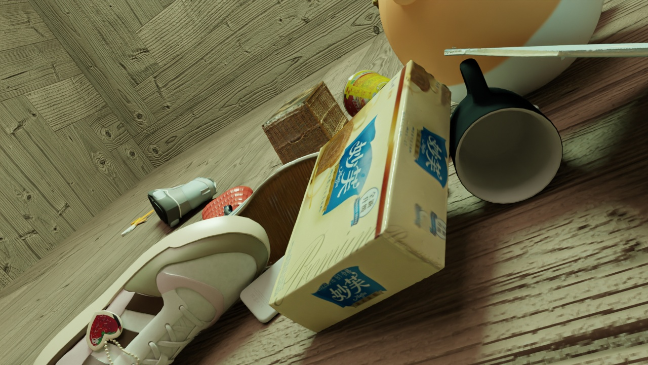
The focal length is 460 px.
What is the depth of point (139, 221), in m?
1.464
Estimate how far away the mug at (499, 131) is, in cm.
41.8
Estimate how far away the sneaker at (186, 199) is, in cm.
121.1
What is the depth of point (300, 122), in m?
0.904
